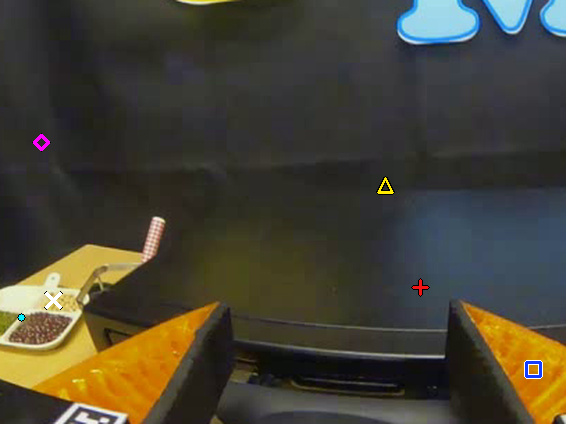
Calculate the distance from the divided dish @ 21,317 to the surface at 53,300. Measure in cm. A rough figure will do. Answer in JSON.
{"answer_cm": 5}
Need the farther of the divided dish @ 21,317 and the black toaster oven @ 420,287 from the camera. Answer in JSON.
{"answer": "divided dish"}
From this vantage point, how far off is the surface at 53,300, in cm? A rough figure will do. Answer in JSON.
{"answer_cm": 54}
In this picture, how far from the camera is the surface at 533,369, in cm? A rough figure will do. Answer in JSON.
{"answer_cm": 10}
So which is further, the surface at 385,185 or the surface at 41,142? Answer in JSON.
{"answer": "surface at 41,142"}
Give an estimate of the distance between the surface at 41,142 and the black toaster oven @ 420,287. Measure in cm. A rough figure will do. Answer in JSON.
{"answer_cm": 78}
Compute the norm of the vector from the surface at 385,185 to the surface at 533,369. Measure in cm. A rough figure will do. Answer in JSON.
{"answer_cm": 56}
